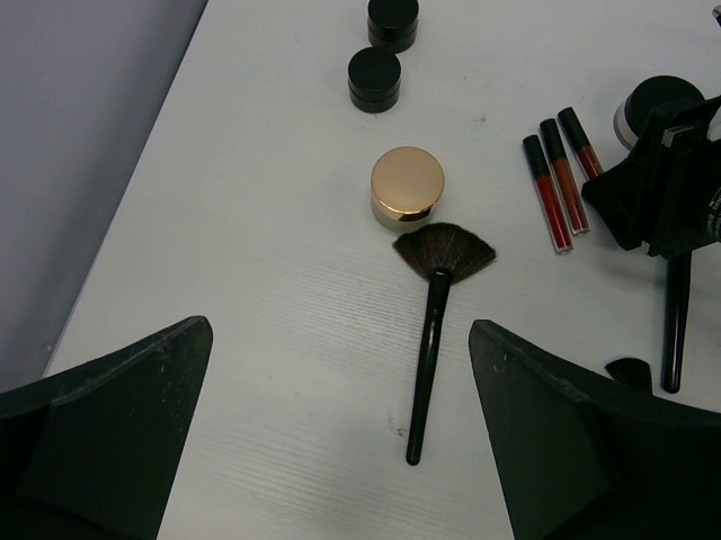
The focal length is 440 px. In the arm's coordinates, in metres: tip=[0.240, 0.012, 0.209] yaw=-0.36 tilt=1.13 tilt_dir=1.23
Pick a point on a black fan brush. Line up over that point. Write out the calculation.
Black fan brush: pixel (434, 304)
Where the gripper would land: (356, 363)
Error right in the picture ≈ 0.060 m
Error up in the picture ≈ 0.044 m
Picture right, in the arm's axes = (cos(yaw), sin(yaw)) = (cos(-0.36), sin(-0.36)) = (0.936, -0.352)
Picture up, in the arm's axes = (-sin(yaw), cos(yaw)) = (0.352, 0.936)
Move = error right × picture right + error up × picture up = 0.060 × (0.936, -0.352) + 0.044 × (0.352, 0.936) = (0.072, 0.020) m
New position = tip + move = (0.240, 0.012) + (0.072, 0.020) = (0.312, 0.032) m
Distance to move = √(0.072² + 0.020²) = 0.075 m
Lined up to begin with (within 0.02 m)? 0.075 ≥ 0.02, so no
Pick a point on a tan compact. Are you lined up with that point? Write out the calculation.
Tan compact: pixel (407, 186)
Where the gripper would land: (356, 363)
Error right in the picture ≈ 0.038 m
Error up in the picture ≈ 0.126 m
Picture right, in the arm's axes = (cos(yaw), sin(yaw)) = (cos(-0.36), sin(-0.36)) = (0.936, -0.352)
Picture up, in the arm's axes = (-sin(yaw), cos(yaw)) = (0.352, 0.936)
Move = error right × picture right + error up × picture up = 0.038 × (0.936, -0.352) + 0.126 × (0.352, 0.936) = (0.080, 0.105) m
New position = tip + move = (0.240, 0.012) + (0.080, 0.105) = (0.320, 0.117) m
Distance to move = √(0.080² + 0.105²) = 0.132 m
Lined up (within 0.02 m)? 0.132 ≥ 0.02, so no
